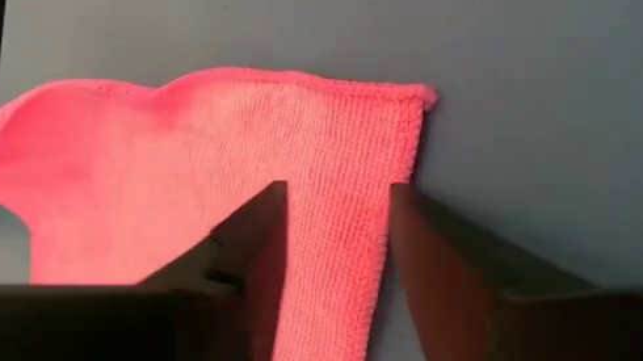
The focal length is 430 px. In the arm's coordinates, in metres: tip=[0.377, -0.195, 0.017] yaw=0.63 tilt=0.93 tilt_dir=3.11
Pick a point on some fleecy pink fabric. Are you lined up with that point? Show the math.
Fleecy pink fabric: pixel (103, 143)
Where the gripper would land if lowered vertically: (366, 199)
Gap right in the image ≈ -0.146 m
Gap up in the image ≈ 0.025 m
Image right, in the arm's axes = (cos(yaw), sin(yaw)) = (cos(0.63), sin(0.63)) = (0.808, 0.589)
Image up, in the arm's axes = (-sin(yaw), cos(yaw)) = (-0.589, 0.808)
Move = gap right × image right + gap up × image up = -0.146 × (0.808, 0.589) + 0.025 × (-0.589, 0.808) = (-0.133, -0.066) m
New position = tip + move = (0.377, -0.195) + (-0.133, -0.066) = (0.244, -0.261) m
Length of the move = √((-0.133)² + (-0.066)²) = 0.148 m
Lined up (within 0.02 m)? 0.148 ≥ 0.02, so no
